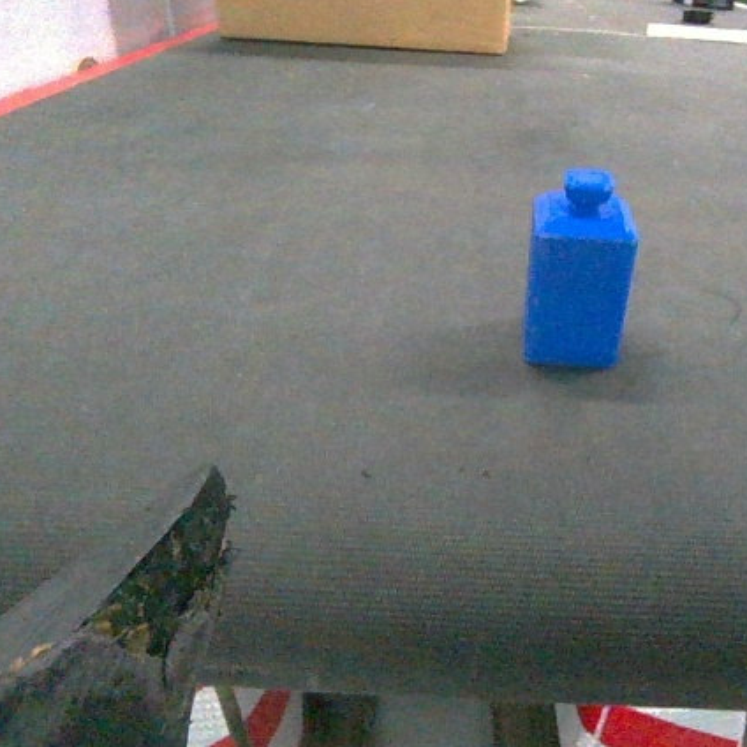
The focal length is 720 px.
A gripper closing on the blue container at pixel (584, 228) needs an opening of about 46 millimetres.
A ruler laid along the blue container at pixel (584, 228) would read about 93 millimetres.
The blue container at pixel (584, 228) is at a depth of 317 millimetres.
